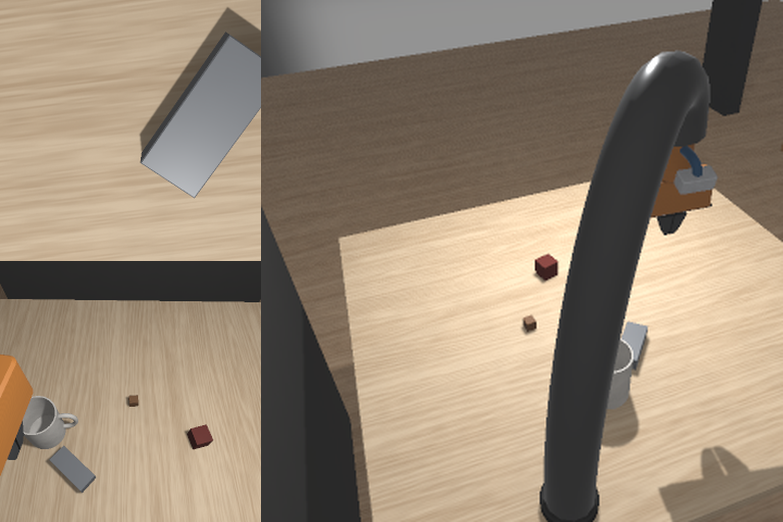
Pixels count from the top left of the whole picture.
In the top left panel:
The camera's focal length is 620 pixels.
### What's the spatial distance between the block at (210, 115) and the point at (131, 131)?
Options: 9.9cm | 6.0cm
6.0cm

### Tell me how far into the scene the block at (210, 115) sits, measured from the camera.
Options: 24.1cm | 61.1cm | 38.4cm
38.4cm

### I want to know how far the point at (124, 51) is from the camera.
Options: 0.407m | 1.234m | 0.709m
0.407m

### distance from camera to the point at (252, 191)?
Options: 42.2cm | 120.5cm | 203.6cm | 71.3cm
42.2cm

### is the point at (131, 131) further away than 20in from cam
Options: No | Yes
No

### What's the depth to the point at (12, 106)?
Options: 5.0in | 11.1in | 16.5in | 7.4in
16.5in

